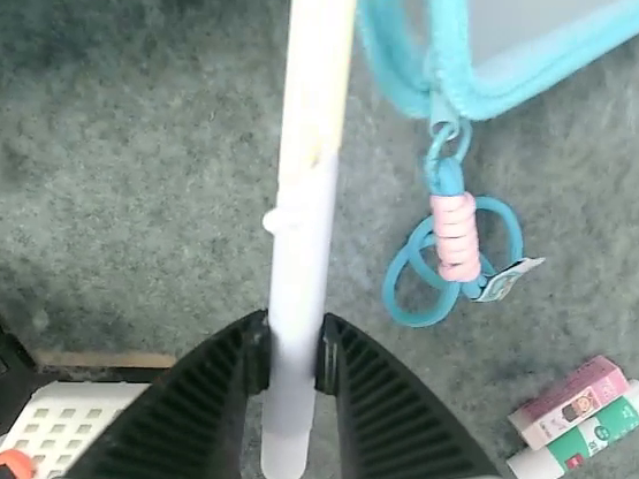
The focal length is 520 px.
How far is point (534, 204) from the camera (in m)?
0.25
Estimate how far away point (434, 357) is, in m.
0.26
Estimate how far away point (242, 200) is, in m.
0.23
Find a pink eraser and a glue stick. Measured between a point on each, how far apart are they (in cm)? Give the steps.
Pink eraser: at (599, 382), depth ≈ 26.1 cm
Glue stick: at (542, 466), depth ≈ 26.7 cm
Difference across the image ≈ 5.2 cm
Depth difference = 26.7 - 26.1 = 0.6 cm
Total distance = sqrt(difference across the image^2 + depth difference^2) = sqrt(5.2^2 + 0.6^2) = 5.2 cm
